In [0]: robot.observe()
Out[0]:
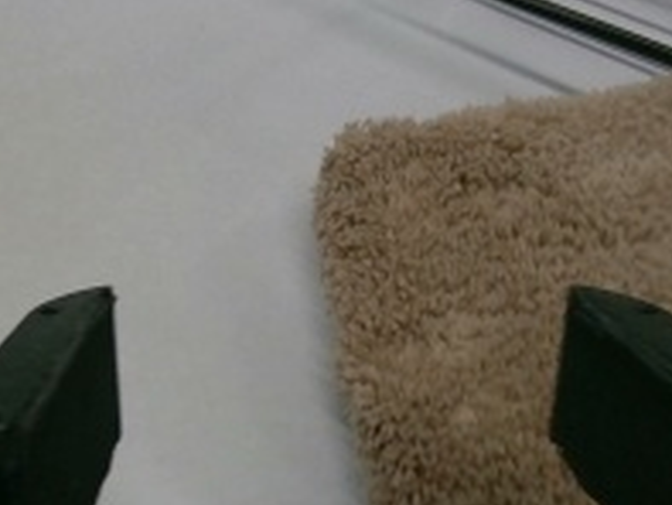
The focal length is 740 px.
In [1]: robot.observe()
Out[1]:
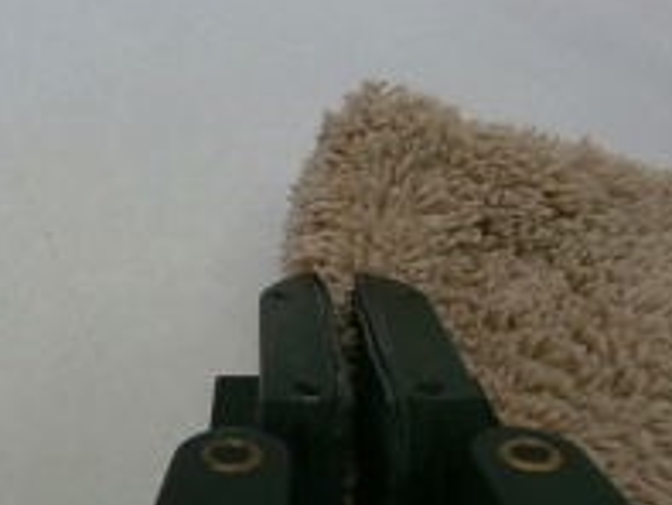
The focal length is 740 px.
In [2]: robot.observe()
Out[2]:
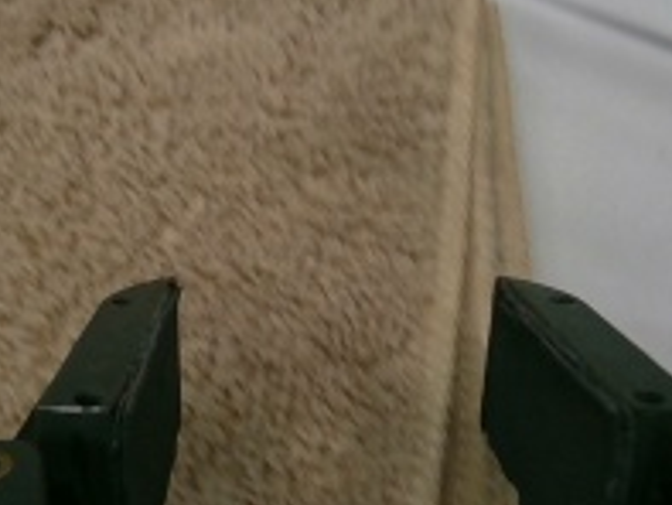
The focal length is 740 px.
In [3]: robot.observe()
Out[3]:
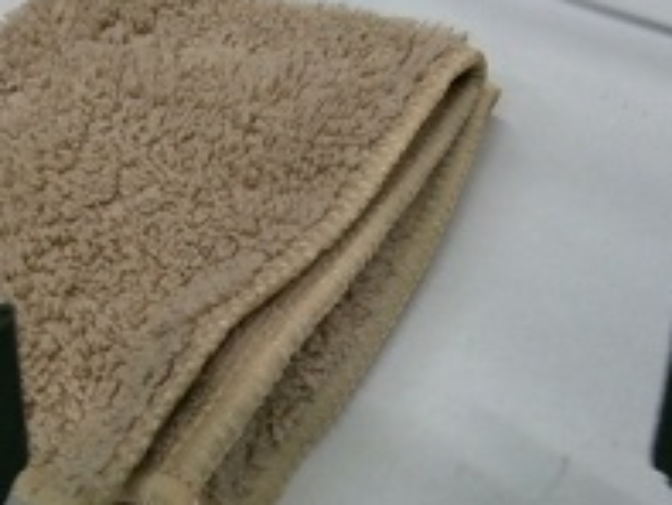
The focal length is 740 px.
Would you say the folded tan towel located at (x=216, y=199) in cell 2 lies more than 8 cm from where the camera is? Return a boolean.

true

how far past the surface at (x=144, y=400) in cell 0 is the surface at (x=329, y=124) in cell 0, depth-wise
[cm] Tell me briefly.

Something like 4.9 cm.

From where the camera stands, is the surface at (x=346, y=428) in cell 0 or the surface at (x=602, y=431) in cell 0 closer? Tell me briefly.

The surface at (x=602, y=431) in cell 0, by the look of it.

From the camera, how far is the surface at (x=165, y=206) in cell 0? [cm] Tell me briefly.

Estimated at 18.9 cm.

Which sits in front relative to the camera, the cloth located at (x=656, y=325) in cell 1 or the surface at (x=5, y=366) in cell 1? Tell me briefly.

The cloth located at (x=656, y=325) in cell 1, I think.

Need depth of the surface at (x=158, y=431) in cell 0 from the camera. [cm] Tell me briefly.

The surface at (x=158, y=431) in cell 0 sits about 15.2 cm away.

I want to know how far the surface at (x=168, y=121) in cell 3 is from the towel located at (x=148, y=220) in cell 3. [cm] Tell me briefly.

I get 2.8 cm.

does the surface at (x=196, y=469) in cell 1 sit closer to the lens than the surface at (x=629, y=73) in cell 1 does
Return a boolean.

true

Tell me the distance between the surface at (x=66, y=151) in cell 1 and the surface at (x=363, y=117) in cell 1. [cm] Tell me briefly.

Estimated: 7.2 cm.

